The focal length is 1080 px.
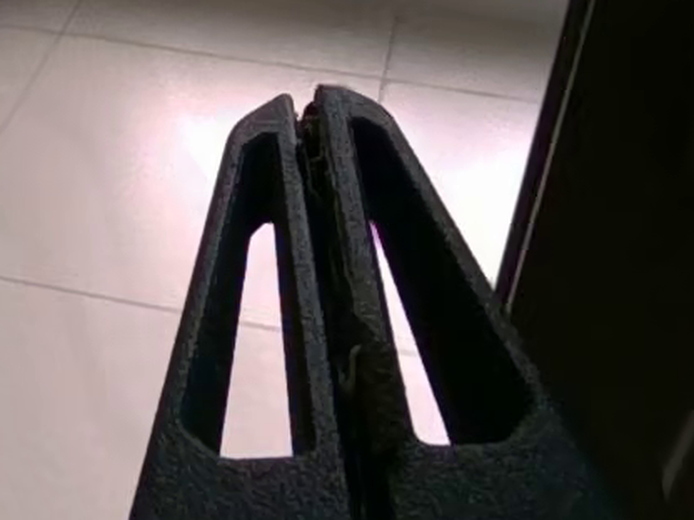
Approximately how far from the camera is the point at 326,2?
2.02 m

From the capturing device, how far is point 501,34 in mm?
1983

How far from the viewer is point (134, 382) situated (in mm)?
1432

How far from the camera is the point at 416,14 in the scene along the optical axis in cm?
201.6

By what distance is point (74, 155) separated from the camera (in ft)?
5.59

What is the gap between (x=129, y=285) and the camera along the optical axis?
1.55m

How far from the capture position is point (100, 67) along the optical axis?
1851 millimetres

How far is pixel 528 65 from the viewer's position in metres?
1.92
